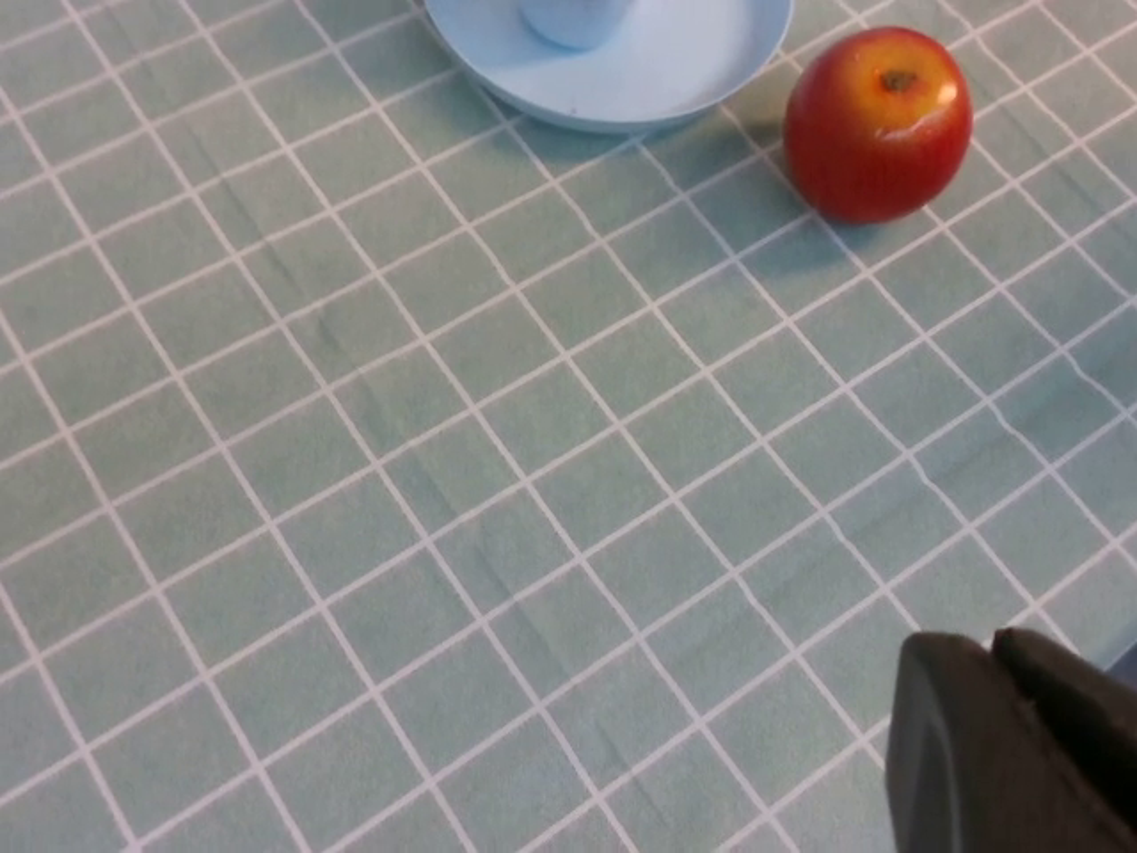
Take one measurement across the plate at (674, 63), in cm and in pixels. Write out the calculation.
True size ≈ 14.5 cm
Opposite edges: (462, 67), (761, 67)
Apparent size = 761 - 462 = 299 px
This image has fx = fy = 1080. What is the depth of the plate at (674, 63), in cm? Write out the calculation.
Distance = focal length × true size / apparent size = 1080 × 14.5 / 299 = 52.4 cm
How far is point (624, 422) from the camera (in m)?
0.465
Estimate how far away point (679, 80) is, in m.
0.536
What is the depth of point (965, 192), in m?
0.530
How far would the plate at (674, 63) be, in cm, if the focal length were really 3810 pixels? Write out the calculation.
Distance = focal length × true size / apparent size = 3810 × 14.5 / 299 = 184.8 cm
